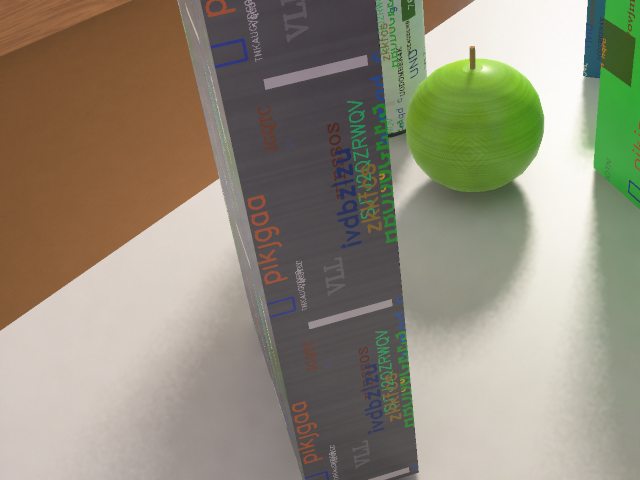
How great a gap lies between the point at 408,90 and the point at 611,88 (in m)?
0.106

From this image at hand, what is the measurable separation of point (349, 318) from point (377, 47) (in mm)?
79

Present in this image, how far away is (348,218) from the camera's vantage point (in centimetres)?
22.0

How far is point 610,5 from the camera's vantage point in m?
0.361

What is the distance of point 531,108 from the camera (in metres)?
0.380

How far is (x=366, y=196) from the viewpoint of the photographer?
0.714ft

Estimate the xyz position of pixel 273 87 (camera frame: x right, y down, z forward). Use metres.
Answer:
(-0.010, -0.034, 0.194)

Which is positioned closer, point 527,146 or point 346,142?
point 346,142

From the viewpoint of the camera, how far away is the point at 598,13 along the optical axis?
0.460 m

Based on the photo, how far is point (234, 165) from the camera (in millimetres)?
209

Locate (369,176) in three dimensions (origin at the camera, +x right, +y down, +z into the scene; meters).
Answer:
(0.012, -0.016, 0.214)

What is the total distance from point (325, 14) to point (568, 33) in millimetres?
384

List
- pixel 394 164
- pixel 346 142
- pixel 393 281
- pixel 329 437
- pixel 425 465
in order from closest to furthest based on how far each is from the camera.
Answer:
pixel 346 142
pixel 393 281
pixel 329 437
pixel 425 465
pixel 394 164

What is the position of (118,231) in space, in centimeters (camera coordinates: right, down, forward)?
(-40.7, -1.7, 174.8)

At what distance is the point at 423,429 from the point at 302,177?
130 mm

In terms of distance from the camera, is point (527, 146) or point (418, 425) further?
point (527, 146)

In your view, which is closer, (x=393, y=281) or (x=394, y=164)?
(x=393, y=281)

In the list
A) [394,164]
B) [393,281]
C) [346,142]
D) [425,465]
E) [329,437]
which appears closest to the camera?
[346,142]

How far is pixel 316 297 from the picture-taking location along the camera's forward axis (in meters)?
0.232

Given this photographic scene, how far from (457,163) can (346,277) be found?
166 mm

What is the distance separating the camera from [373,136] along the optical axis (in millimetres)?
208

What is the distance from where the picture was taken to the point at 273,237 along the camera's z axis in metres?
0.217

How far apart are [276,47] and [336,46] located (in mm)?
14
